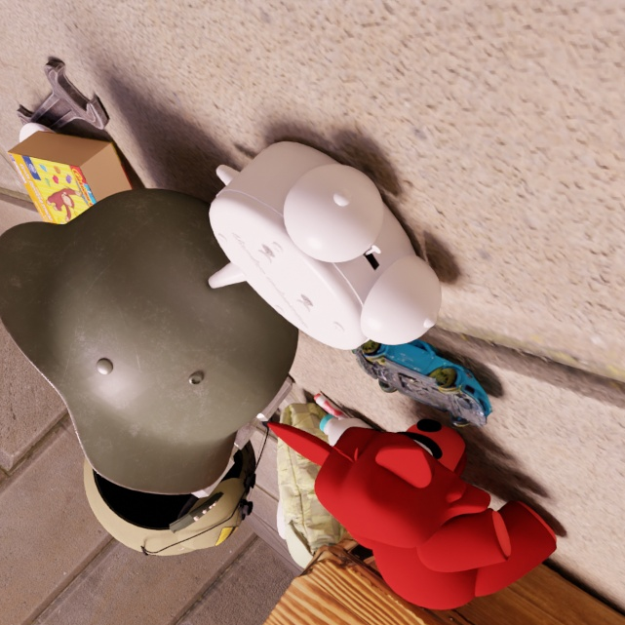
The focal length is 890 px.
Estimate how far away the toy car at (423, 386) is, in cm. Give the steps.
Opposite edges: (354, 350), (490, 414)
Physical span ≈ 10.0 cm
Span in pixels = √((490 − 354)² + (414 − 350)²) = 150 px
Depth = focal length × physical span ÷ span in pixels = 890 × 10.0 ÷ 150 = 59.3 cm
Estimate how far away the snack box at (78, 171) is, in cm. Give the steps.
Opposite edges: (27, 192), (115, 147)
Physical span ≈ 9.4 cm
Span in pixels = √((115 − 27)² + (192 − 147)²) = 99 px
Depth = focal length × physical span ÷ span in pixels = 890 × 9.4 ÷ 99 = 84.5 cm
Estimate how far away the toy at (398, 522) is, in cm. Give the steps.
Opposite edges: (279, 423), (436, 609)
Physical span ≈ 18.8 cm
Span in pixels = √((436 − 279)² + (609 − 423)²) = 243 px
Depth = focal length × physical span ÷ span in pixels = 890 × 18.8 ÷ 243 = 68.9 cm
